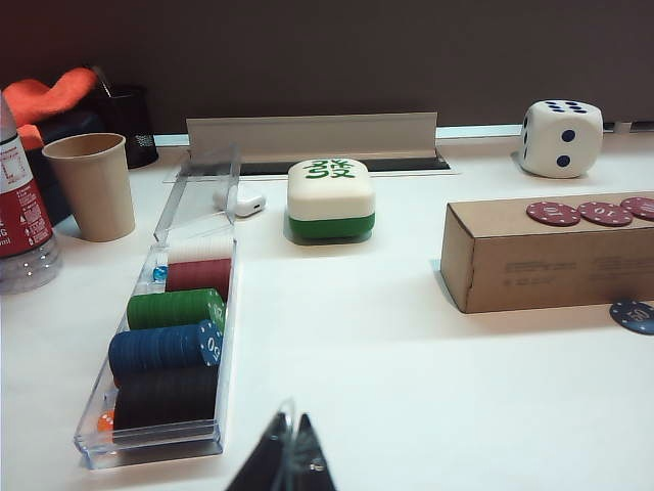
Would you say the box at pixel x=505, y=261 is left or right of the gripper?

right

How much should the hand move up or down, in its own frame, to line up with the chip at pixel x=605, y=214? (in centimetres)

down 7.3

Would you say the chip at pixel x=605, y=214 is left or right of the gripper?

right

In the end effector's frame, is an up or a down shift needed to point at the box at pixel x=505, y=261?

down

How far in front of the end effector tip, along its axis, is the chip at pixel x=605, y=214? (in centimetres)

26.4

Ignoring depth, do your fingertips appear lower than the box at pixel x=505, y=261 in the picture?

yes

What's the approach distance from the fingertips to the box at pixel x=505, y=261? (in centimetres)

23.5

